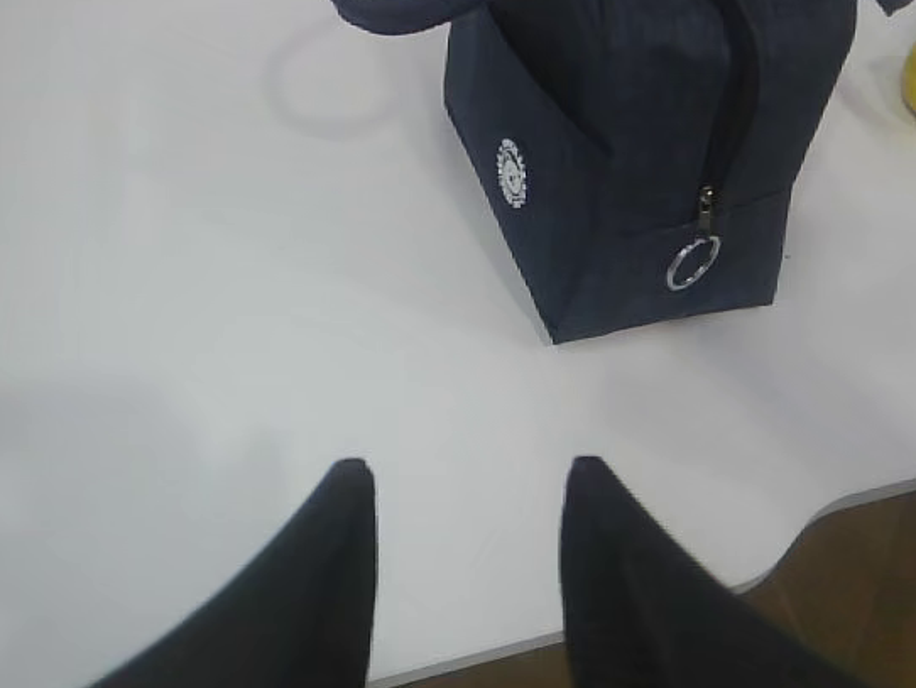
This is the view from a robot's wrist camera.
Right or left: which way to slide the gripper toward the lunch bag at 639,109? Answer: Right
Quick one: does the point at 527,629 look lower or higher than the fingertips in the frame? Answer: Lower
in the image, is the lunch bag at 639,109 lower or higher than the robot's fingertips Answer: Higher
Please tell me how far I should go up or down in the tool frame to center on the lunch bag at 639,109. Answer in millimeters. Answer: 31 mm up
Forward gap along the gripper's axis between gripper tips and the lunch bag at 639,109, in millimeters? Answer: 214 mm
